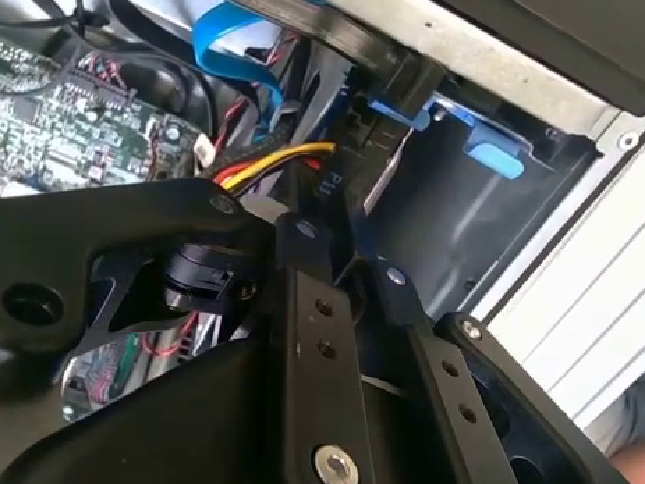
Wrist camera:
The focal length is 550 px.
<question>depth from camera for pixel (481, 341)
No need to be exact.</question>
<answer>11 centimeters.</answer>
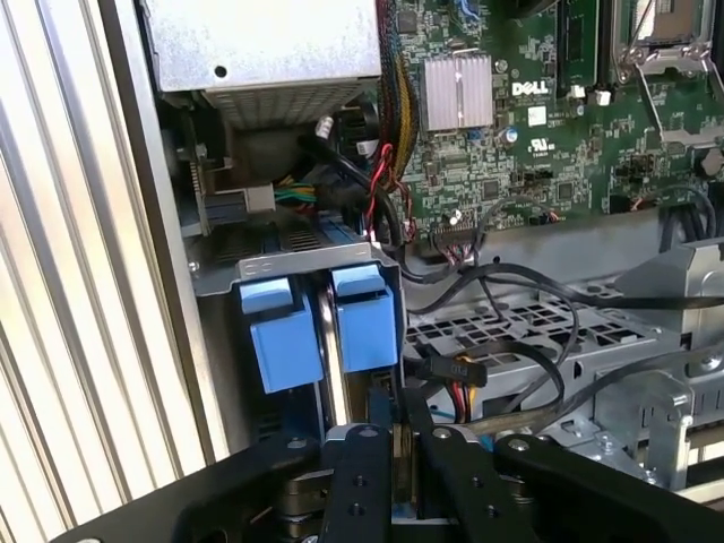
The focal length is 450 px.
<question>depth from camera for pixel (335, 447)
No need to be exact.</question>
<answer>11 centimeters.</answer>
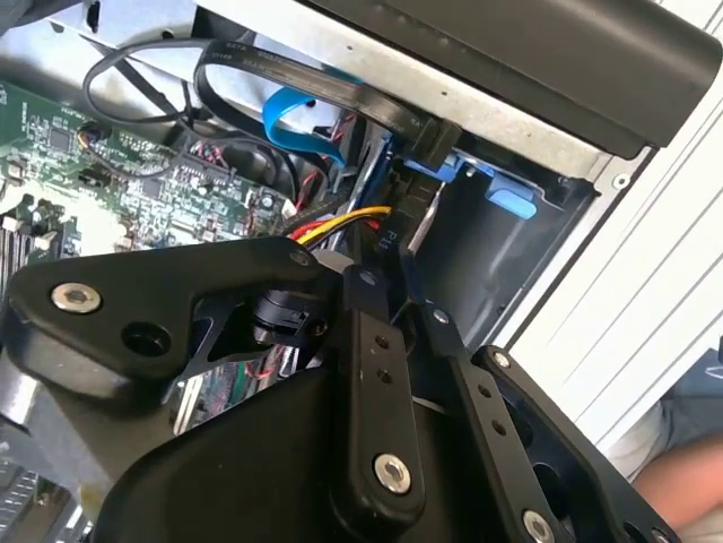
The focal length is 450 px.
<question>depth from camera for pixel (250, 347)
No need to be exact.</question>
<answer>11 centimeters.</answer>
